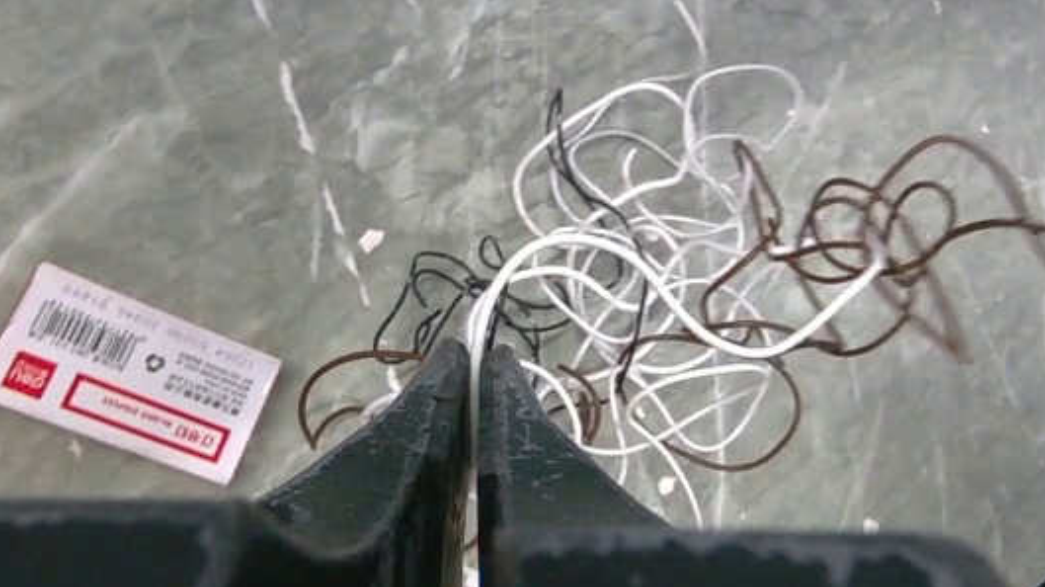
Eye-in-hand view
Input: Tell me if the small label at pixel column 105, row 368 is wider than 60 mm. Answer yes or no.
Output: No.
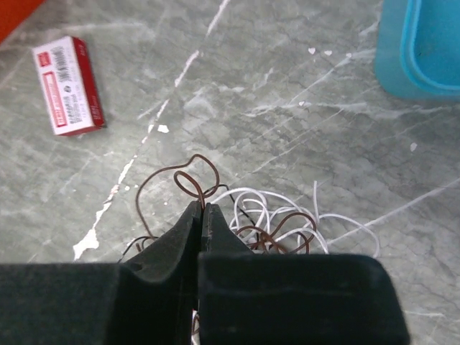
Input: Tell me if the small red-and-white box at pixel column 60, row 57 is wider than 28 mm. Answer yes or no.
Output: Yes.
